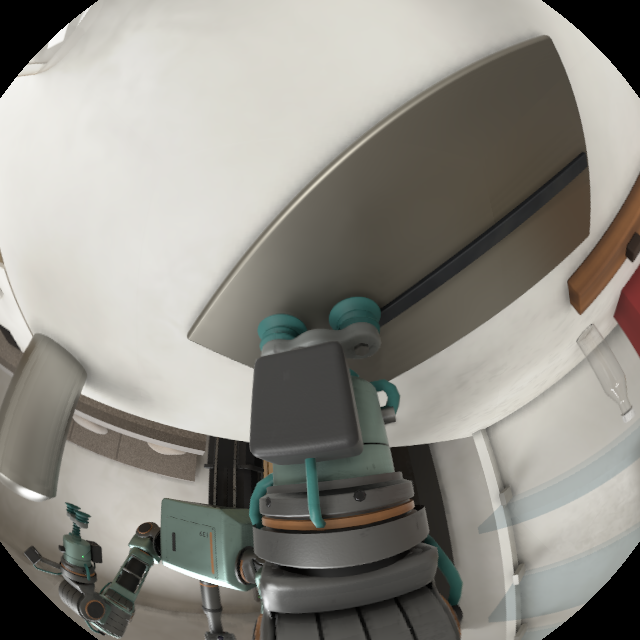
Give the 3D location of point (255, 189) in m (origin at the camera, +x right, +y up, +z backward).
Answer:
(-0.030, 0.060, -0.093)

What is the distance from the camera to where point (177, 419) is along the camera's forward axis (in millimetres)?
287

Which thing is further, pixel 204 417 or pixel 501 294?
pixel 204 417

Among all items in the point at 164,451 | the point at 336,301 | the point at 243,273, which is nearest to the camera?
the point at 243,273

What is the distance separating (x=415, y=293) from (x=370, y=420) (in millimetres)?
84

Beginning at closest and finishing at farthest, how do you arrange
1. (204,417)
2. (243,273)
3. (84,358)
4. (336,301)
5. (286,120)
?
1. (286,120)
2. (243,273)
3. (336,301)
4. (84,358)
5. (204,417)

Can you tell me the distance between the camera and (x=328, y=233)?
106 mm

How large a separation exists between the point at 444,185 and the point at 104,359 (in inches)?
12.54

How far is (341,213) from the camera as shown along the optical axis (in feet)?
0.325

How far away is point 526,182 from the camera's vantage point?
81 millimetres

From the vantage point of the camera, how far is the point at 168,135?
2.57 inches

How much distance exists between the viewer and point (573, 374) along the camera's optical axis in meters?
0.450

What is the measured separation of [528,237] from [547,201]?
31 mm

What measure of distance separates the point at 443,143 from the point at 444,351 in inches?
7.42

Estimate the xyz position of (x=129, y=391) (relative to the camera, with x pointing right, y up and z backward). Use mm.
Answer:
(-245, -92, -222)

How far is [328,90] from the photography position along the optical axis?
6.3cm

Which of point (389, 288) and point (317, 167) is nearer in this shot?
point (317, 167)

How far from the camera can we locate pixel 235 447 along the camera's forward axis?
2.493ft

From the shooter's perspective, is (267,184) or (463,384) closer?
(267,184)

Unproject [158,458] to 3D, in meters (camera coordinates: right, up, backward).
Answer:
(-1.803, -1.546, -1.857)

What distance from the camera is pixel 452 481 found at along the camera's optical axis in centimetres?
83.5

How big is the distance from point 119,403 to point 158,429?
5.174 feet

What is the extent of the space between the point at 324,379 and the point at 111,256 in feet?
0.480
